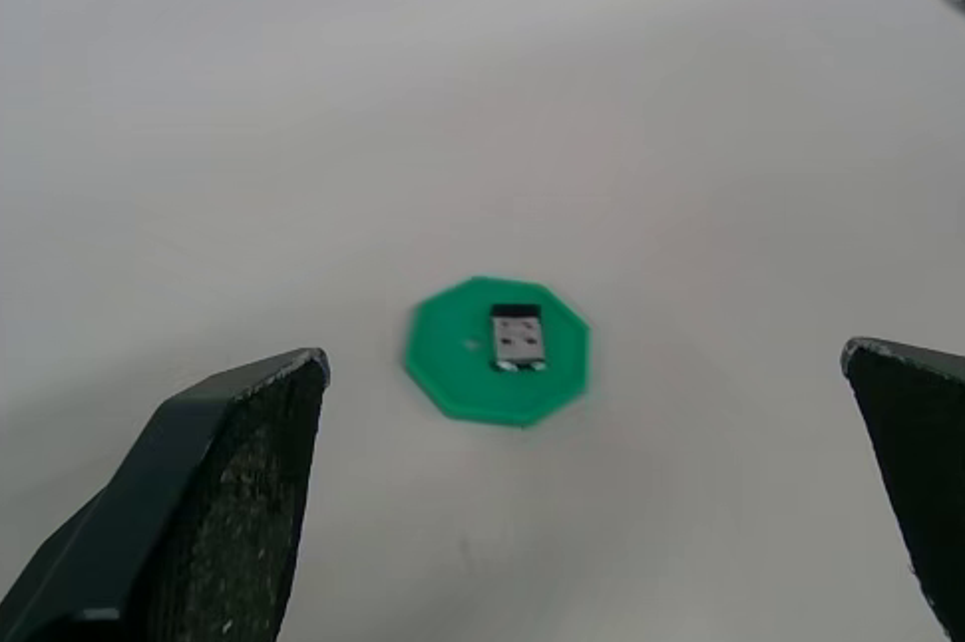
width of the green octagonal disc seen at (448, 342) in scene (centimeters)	5
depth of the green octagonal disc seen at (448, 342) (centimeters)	20
